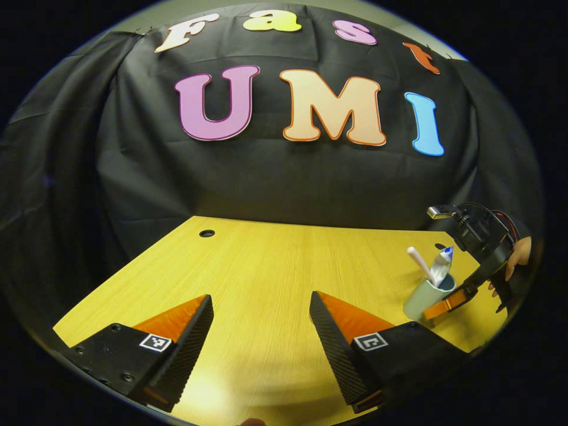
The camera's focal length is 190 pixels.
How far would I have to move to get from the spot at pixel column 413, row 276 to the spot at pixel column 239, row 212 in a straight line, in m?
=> around 0.631 m
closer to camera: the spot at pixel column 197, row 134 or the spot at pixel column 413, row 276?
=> the spot at pixel column 413, row 276
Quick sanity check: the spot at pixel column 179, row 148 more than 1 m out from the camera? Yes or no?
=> no
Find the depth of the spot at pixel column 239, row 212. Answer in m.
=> around 0.705 m
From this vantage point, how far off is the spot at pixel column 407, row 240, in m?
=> around 0.581 m
